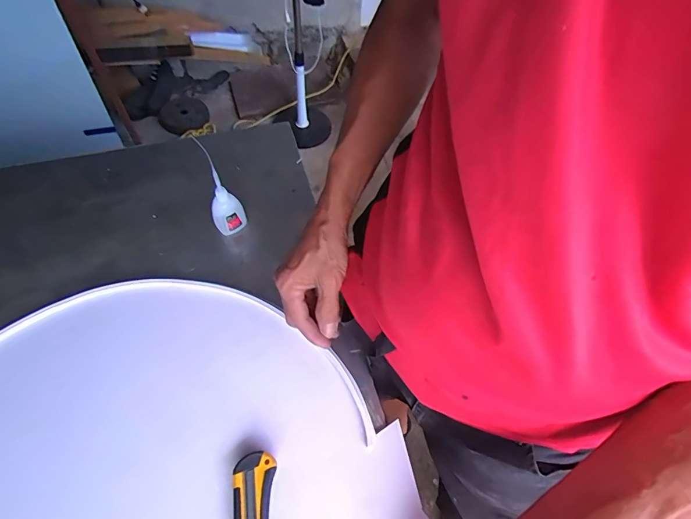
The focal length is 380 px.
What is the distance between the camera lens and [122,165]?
2.077ft

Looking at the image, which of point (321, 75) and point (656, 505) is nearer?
point (656, 505)

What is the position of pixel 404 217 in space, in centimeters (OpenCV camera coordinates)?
(4.7, -3.3, 30.6)

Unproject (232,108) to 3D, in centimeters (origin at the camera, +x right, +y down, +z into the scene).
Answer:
(-57.0, -76.5, 193.5)

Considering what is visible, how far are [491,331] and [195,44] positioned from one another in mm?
1677

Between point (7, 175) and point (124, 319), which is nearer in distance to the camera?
point (124, 319)

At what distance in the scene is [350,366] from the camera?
1.542 ft

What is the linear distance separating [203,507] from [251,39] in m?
1.86

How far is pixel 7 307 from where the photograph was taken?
503mm

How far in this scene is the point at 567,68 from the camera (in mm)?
152

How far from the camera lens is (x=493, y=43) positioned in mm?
178

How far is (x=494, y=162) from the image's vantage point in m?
0.20

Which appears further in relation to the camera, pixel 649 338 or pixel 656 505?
pixel 656 505

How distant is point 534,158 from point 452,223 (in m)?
0.09

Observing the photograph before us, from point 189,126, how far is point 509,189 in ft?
6.23

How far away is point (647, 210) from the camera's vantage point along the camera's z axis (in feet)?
0.59

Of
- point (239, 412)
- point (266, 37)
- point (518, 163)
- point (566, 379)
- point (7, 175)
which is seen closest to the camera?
point (518, 163)

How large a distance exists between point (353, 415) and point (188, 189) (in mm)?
415

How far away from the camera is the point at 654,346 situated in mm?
223

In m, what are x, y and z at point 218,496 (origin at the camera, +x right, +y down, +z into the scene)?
(-0.138, 0.257, 0.415)

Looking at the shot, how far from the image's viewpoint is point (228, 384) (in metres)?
0.46

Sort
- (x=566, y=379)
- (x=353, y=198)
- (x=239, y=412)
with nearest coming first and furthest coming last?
(x=566, y=379)
(x=353, y=198)
(x=239, y=412)

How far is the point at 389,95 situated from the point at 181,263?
1.174 feet
